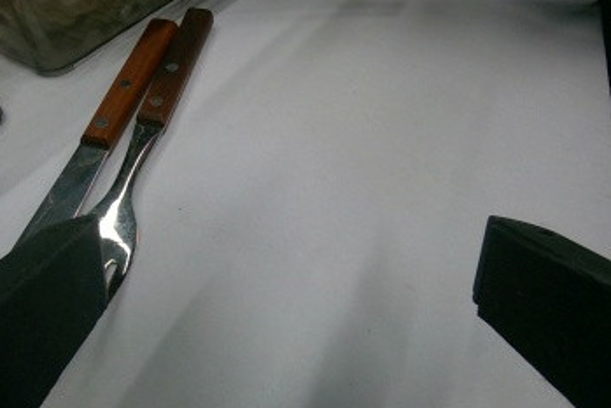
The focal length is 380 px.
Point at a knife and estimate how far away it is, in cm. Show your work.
Pixel: (60, 205)
Endpoints: (88, 127), (115, 144)
Apparent size = sqrt((115 - 88)^2 + (144 - 127)^2) = 32 px
Real size: about 1.3 cm
Depth = focal length * real size / apparent size = 380 * 1.3 / 32 = 15.4 cm
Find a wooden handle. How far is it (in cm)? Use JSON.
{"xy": [119, 102], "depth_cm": 16.9}
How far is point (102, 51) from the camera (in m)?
0.206
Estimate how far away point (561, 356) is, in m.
0.064
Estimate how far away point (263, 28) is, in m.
0.235
